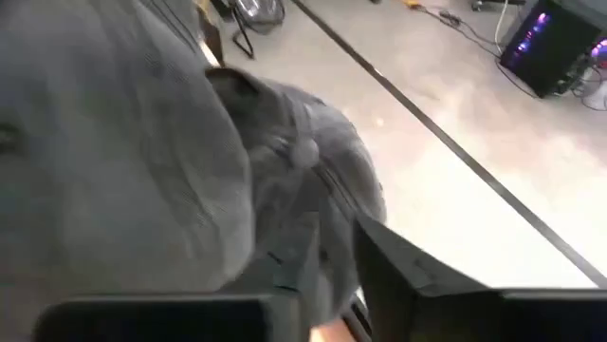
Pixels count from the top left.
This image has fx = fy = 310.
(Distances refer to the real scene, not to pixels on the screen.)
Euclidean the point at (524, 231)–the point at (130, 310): 1740mm
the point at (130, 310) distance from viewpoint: 34mm
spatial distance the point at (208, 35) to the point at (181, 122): 482mm
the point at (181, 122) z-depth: 121mm
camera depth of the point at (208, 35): 532mm
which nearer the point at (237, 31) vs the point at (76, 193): The point at (76, 193)
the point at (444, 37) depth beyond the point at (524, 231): 1105mm
